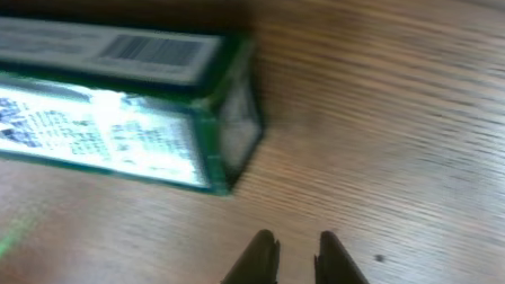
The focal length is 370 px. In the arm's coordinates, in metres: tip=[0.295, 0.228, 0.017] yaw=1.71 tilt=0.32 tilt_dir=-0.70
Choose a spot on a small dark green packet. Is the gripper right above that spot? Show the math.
Small dark green packet: pixel (108, 99)
Going straight down, the gripper lands at: (314, 175)
Error right in the picture ~ -0.042 m
Error up in the picture ~ 0.039 m
Picture right, in the arm's axes = (cos(yaw), sin(yaw)) = (cos(1.71), sin(1.71)) = (-0.139, 0.990)
Picture up, in the arm's axes = (-sin(yaw), cos(yaw)) = (-0.990, -0.139)
Move = error right * picture right + error up * picture up = -0.042 * (-0.139, 0.990) + 0.039 * (-0.990, -0.139) = (-0.033, -0.047) m
Goal = tip + move = (0.295, 0.228) + (-0.033, -0.047) = (0.262, 0.181) m
Distance to move = sqrt((-0.033)**2 + (-0.047)**2) = 0.057 m
Lined up (within 0.02 m)? 0.057 >= 0.02, so no
